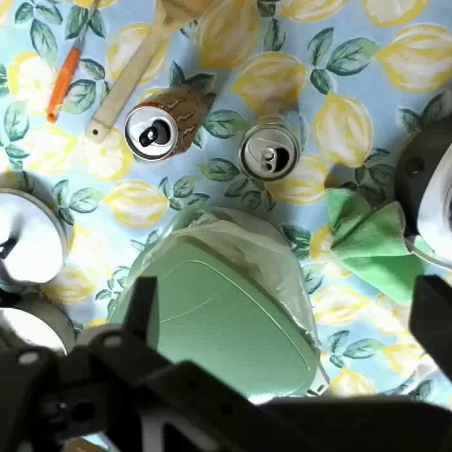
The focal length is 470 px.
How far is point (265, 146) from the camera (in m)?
0.44
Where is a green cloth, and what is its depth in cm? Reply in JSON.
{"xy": [369, 247], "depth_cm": 57.3}
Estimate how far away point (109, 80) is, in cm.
59.2
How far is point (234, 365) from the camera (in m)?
0.44
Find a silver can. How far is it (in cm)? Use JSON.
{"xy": [269, 149], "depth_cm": 43.7}
